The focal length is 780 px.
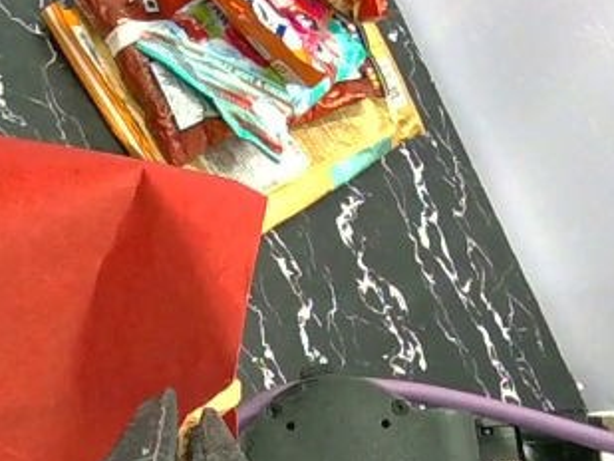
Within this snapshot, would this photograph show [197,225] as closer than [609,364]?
Yes

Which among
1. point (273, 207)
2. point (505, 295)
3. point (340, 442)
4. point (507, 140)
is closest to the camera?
point (340, 442)

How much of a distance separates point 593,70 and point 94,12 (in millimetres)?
512

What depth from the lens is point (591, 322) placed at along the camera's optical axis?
853 mm

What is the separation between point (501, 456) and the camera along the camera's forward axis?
281mm

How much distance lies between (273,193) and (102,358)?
0.438 metres

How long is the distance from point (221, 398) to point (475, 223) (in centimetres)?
69.5

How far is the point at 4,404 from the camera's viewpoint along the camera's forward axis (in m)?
0.177

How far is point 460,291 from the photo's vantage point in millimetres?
759

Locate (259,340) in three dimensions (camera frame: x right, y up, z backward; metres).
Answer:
(-0.035, -0.080, -0.562)

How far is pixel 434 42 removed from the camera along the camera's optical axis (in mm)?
950

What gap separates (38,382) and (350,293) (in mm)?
484

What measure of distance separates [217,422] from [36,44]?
48.9 centimetres

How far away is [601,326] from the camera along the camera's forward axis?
85.0 centimetres

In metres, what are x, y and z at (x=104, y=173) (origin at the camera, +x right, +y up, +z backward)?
(-0.054, 0.015, -0.206)

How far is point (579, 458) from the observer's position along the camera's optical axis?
28.1 centimetres

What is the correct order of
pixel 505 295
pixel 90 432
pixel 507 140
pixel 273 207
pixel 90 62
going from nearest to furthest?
pixel 90 432 < pixel 90 62 < pixel 273 207 < pixel 505 295 < pixel 507 140

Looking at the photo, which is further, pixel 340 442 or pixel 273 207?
pixel 273 207

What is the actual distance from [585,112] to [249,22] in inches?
16.88

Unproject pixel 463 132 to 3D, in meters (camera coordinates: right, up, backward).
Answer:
(0.169, 0.106, -0.906)

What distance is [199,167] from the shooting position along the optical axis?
591 millimetres

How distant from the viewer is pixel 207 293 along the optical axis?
0.593 feet

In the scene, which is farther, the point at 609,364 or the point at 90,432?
the point at 609,364
